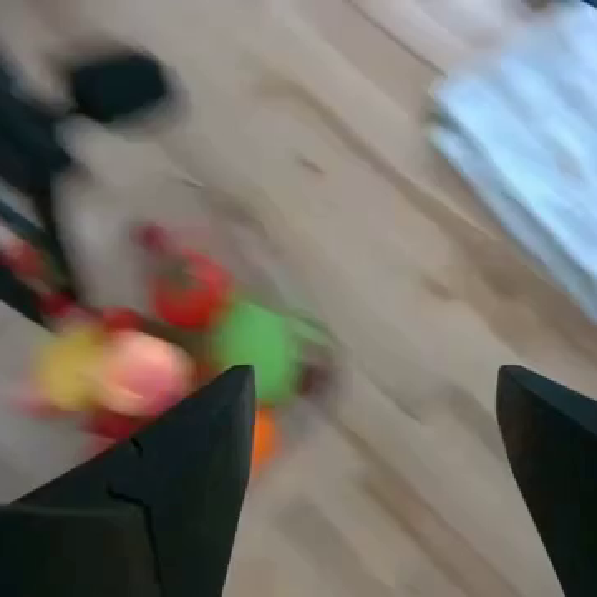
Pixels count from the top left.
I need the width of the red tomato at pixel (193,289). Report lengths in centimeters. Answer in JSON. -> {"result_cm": 4}
